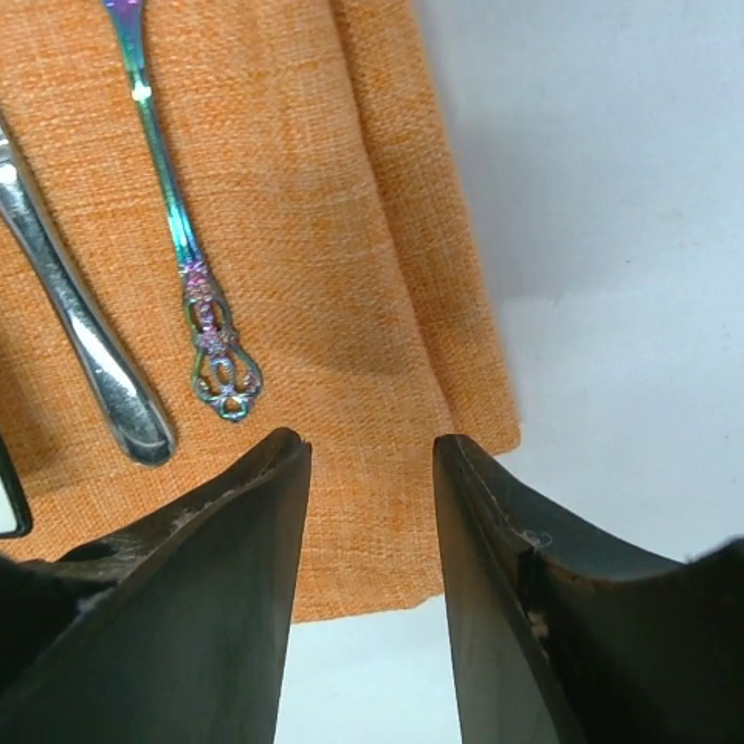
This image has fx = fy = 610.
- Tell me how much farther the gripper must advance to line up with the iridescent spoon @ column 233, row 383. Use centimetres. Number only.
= 3.2
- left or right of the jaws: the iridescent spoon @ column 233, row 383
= left
